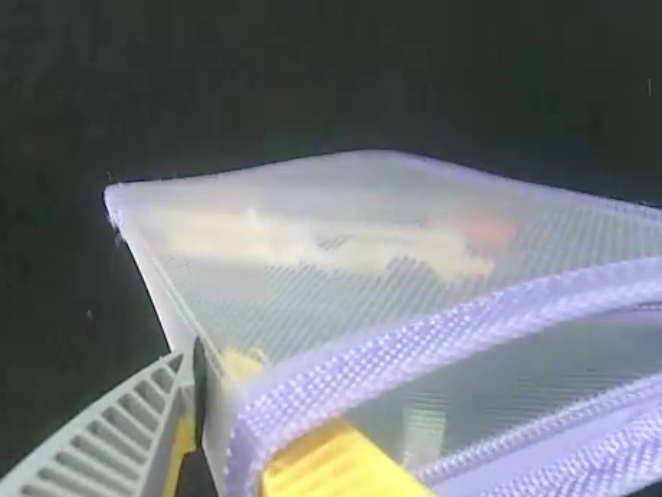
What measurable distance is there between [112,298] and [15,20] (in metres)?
0.127

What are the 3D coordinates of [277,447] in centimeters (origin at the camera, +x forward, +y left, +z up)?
(9.9, 0.8, -3.0)

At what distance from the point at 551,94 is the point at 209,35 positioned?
16.8 centimetres

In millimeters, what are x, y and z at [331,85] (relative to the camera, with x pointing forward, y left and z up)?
(309, 0, 76)

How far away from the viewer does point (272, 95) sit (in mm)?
302

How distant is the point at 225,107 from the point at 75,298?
109mm

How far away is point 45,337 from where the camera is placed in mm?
274

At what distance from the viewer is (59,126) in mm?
279

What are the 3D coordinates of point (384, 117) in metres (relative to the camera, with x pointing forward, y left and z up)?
(0.314, -0.025, 0.062)

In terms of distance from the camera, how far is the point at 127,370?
11.07 inches

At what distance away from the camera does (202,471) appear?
288 millimetres

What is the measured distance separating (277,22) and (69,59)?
0.310 feet

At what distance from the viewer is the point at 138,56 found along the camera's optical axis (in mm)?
288

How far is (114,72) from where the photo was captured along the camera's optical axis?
28.5 centimetres

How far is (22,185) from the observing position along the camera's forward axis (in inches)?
10.78

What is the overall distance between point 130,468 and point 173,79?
22.9 cm

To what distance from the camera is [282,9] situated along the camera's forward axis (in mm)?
304

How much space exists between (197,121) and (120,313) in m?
0.093
